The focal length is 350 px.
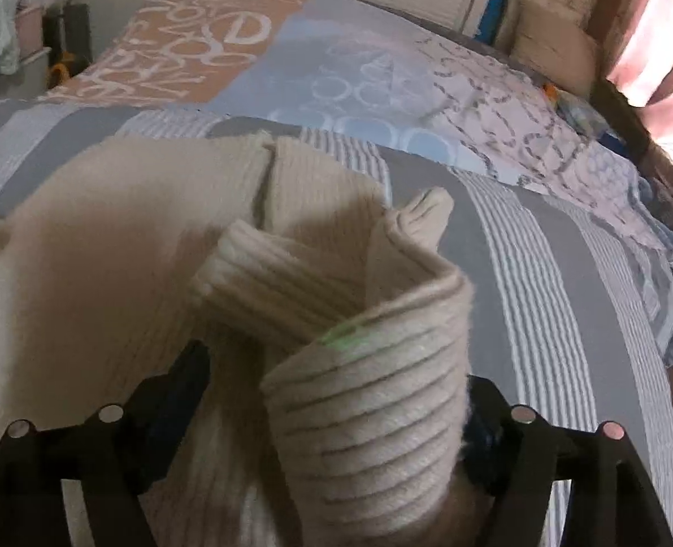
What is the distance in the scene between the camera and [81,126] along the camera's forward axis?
263 mm

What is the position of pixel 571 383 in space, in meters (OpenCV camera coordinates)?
(0.187, 0.089, 0.221)

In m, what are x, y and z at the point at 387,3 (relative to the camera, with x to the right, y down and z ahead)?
(0.337, -1.599, 1.609)

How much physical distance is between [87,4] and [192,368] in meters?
2.93

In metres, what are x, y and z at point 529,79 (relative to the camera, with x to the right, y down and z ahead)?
(1.123, -1.073, 1.542)

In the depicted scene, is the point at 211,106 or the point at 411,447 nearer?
the point at 411,447

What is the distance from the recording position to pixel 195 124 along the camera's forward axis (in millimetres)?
302

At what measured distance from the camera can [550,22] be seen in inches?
56.99

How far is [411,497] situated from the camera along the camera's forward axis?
0.07 metres

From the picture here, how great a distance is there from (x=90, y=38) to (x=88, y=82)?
6.428ft

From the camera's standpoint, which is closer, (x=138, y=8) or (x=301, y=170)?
(x=301, y=170)

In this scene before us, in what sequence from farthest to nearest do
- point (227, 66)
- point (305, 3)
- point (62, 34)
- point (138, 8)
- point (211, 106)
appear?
1. point (138, 8)
2. point (62, 34)
3. point (305, 3)
4. point (227, 66)
5. point (211, 106)

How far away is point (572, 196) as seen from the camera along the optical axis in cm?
68.1

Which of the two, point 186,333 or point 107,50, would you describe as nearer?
point 186,333

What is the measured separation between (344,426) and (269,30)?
113.4cm

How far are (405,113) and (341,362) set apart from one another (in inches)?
29.06

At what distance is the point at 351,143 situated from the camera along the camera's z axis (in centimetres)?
35.4

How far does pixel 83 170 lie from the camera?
0.19 m

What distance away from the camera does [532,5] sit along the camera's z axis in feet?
4.78

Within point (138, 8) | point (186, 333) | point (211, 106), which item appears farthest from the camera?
point (138, 8)

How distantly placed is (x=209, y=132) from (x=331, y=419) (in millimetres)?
302

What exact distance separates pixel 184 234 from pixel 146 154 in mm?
96

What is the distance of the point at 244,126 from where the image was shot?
32.8 centimetres
